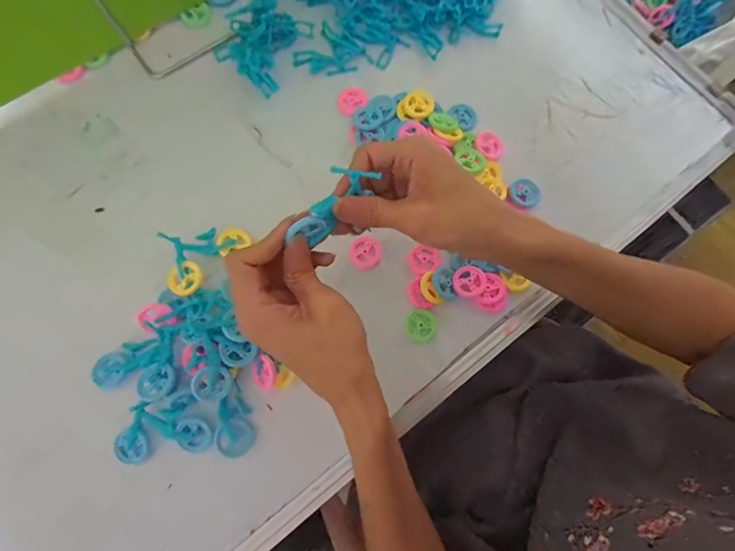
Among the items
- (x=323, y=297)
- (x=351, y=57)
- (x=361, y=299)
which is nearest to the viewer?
(x=323, y=297)

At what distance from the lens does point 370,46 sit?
1.318ft

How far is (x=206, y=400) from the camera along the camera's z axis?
0.990ft

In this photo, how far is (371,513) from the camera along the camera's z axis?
0.842 feet

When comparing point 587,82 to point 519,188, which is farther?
point 587,82

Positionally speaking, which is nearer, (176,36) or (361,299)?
(361,299)

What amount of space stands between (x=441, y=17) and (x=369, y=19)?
0.246 ft

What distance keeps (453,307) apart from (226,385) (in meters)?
0.204

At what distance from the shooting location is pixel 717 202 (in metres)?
0.906

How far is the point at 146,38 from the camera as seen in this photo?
39.6cm

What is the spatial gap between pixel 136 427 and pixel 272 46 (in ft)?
1.240

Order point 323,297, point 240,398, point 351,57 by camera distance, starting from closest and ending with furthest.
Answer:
point 323,297 → point 240,398 → point 351,57

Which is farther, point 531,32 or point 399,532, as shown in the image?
point 531,32

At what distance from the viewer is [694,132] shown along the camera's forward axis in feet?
1.303

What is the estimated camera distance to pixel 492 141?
382mm

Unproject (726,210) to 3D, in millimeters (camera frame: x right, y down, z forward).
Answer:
(845, -154, 904)

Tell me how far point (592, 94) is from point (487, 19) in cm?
13.7

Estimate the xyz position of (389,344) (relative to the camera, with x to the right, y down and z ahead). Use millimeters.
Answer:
(20, 63, 347)

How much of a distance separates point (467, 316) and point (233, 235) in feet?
0.739

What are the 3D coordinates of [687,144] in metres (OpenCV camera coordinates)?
(0.329, -0.135, 0.394)

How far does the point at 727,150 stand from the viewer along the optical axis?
15.08 inches

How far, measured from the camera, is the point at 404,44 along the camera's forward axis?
0.408 meters

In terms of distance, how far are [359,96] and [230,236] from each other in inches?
7.54
